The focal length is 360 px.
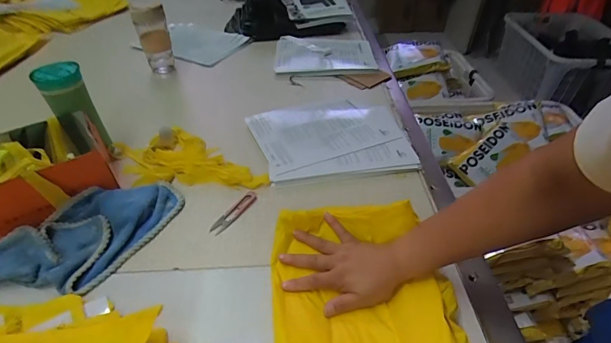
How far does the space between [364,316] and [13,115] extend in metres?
1.176

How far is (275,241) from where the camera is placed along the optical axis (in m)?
0.530

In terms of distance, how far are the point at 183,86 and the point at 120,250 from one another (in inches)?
22.34

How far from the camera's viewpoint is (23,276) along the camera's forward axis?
50.9 centimetres

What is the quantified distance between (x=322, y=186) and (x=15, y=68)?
1.010 meters

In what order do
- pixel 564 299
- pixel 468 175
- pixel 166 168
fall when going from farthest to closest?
pixel 468 175
pixel 564 299
pixel 166 168

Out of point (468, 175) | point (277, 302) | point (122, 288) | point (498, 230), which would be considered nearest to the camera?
point (498, 230)

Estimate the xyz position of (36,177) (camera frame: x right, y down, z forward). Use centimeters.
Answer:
(-40.3, 0.8, 53.2)

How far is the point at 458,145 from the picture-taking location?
164.3 cm

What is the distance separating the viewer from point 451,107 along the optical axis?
193.7cm

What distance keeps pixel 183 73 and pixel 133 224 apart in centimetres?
52.6

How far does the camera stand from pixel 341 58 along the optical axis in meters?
1.126

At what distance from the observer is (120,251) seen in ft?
1.818

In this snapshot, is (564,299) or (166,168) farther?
(564,299)

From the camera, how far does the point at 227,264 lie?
1.759 feet

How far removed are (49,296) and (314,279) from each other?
1.242ft

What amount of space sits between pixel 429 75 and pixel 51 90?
2.050m

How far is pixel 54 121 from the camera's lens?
0.629 meters

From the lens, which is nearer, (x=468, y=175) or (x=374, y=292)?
(x=374, y=292)

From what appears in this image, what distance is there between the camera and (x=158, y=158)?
693 mm

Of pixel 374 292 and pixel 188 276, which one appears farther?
pixel 188 276

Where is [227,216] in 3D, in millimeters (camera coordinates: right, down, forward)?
(-133, 77, 604)

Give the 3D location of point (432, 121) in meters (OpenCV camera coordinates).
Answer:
(0.623, -0.245, 1.743)
